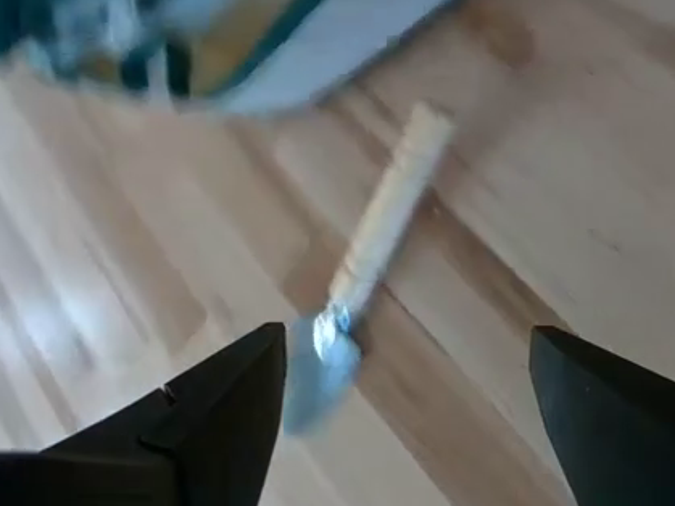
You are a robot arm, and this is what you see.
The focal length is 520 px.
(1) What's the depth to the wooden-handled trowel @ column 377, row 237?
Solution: 8.5 inches
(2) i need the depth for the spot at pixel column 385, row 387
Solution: 9.2 inches
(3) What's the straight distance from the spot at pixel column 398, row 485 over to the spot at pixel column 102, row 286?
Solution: 8.8 inches
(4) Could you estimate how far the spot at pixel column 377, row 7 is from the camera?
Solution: 8.7 inches
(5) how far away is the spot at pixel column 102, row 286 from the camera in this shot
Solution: 13.2 inches
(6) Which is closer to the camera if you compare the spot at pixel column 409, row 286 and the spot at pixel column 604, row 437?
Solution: The spot at pixel column 604, row 437
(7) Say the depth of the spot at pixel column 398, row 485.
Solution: 9.0 inches
